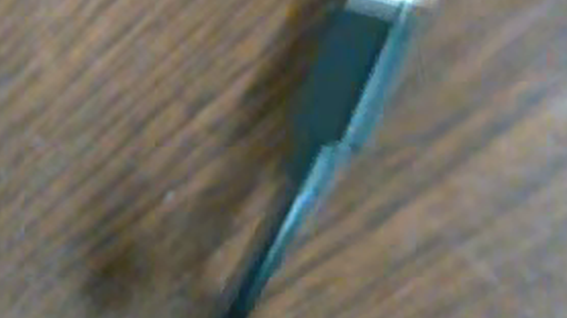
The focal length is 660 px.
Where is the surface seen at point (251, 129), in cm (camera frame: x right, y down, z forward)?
(-0.5, -0.4, 9.7)

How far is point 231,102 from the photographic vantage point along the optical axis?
9.6cm

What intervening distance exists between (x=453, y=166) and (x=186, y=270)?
1.61 inches

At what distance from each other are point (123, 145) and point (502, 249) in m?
0.055

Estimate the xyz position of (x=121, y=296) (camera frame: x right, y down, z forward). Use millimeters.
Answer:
(-26, 22, 104)

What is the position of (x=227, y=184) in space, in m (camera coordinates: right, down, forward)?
(-0.009, 0.004, 0.098)

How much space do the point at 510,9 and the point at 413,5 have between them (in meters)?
0.012

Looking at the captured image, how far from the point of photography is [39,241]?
10.4 centimetres

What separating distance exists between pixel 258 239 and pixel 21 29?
0.160 feet

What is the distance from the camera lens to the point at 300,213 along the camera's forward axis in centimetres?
9.3

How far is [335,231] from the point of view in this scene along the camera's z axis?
0.097 metres

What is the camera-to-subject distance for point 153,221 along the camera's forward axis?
10.1 centimetres

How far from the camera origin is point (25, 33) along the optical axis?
0.098 meters

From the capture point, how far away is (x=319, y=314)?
0.100 metres

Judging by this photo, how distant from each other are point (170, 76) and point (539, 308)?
0.193ft

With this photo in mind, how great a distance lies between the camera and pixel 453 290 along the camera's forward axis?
0.097 m

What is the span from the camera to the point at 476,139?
9.3cm
